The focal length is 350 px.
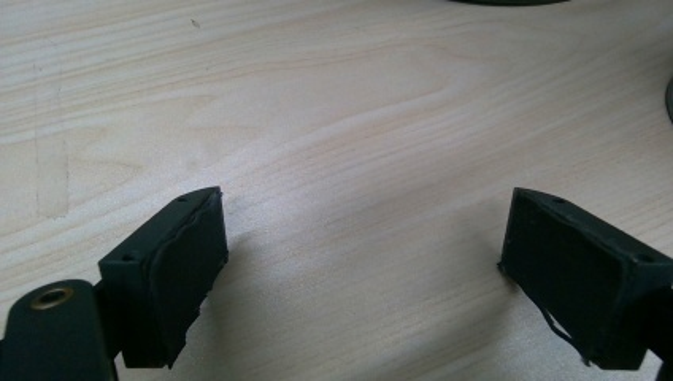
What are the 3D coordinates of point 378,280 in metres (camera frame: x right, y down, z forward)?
(0.012, 0.026, 0.102)

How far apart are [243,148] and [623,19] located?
0.585 ft

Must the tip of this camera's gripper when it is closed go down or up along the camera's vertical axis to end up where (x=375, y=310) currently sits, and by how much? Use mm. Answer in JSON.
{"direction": "down", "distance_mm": 27}

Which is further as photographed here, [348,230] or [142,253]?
[348,230]

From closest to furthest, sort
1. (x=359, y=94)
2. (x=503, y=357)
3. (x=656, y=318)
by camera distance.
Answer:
1. (x=656, y=318)
2. (x=503, y=357)
3. (x=359, y=94)

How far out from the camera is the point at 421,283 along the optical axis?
0.101m

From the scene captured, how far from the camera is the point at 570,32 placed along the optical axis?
152 millimetres

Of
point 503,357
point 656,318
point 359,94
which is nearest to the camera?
point 656,318

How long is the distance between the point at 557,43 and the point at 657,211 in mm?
80

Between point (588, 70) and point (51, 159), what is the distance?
20.9cm

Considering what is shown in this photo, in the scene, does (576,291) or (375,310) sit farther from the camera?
(375,310)

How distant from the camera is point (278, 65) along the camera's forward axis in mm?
142

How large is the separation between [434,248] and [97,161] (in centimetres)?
11.9

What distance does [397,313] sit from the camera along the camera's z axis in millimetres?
98

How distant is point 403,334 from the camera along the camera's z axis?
0.095 meters

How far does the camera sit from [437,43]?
0.149m

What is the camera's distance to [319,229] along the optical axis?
109 mm

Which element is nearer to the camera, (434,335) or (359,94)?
(434,335)

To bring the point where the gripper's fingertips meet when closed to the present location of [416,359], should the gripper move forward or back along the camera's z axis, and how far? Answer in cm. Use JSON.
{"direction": "back", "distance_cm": 2.1}

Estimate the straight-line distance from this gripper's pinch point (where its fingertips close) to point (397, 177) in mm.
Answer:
17

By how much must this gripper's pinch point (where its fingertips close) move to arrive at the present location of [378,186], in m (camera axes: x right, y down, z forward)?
(0.004, -0.009, 0.003)

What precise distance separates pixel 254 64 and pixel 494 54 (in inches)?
3.98

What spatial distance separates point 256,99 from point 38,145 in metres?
0.080

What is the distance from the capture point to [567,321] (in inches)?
2.81

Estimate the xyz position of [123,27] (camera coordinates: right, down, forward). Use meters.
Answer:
(-0.096, -0.073, 0.153)

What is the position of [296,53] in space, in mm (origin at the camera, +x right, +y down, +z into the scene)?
(-17, -58, 146)

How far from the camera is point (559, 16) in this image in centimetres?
15.7
